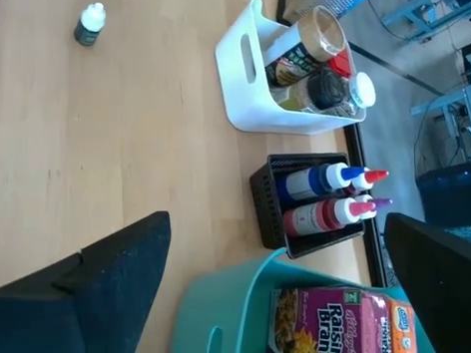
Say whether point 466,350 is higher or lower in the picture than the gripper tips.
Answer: Lower.
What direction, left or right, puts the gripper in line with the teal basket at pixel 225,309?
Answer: Left.
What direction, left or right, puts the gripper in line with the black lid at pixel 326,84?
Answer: Right.
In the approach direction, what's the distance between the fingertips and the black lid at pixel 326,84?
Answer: 0.273 m.
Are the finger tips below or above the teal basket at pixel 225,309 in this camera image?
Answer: Above.
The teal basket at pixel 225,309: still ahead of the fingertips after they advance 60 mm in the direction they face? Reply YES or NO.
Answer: YES.
